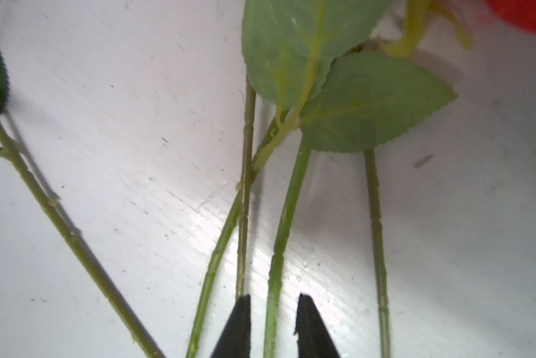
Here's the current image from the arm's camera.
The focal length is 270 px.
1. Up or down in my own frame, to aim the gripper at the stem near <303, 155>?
up
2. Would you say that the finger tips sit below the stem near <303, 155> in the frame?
yes
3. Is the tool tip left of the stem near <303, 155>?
yes
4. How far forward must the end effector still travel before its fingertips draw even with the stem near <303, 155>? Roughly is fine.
4 cm
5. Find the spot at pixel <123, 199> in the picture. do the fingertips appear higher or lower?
lower
